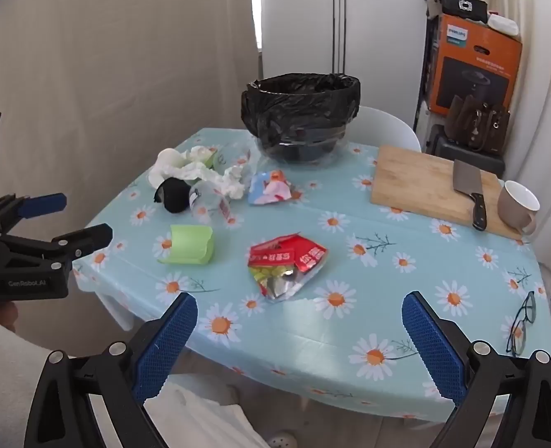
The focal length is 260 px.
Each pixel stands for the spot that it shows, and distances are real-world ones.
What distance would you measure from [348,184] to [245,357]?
39.0cm

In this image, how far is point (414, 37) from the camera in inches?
37.70

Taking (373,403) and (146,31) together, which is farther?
(146,31)

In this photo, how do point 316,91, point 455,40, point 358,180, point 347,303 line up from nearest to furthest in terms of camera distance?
point 347,303 → point 358,180 → point 316,91 → point 455,40

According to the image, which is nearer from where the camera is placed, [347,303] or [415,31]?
[347,303]

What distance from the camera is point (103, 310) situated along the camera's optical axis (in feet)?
2.544

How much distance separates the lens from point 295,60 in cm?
133.4

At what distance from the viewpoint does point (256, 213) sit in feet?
1.549

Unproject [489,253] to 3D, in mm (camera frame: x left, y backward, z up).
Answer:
(-392, -344, -55)

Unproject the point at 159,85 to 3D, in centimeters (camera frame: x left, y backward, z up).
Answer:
(45.6, -79.8, 52.2)

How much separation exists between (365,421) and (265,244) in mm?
837

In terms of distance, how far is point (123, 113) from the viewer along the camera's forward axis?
2.299 feet

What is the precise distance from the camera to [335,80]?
543 mm

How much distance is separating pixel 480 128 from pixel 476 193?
25.06 inches

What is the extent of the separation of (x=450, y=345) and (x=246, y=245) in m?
0.367

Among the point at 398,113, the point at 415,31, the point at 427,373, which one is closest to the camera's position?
the point at 427,373

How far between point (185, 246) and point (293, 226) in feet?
0.609

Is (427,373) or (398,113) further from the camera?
(398,113)

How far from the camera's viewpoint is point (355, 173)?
1.794ft

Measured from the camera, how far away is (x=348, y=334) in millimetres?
289

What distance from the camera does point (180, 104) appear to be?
3.087 feet

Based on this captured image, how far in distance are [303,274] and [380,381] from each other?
18.0cm

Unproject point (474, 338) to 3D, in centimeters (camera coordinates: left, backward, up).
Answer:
(-27.2, -24.6, -16.1)
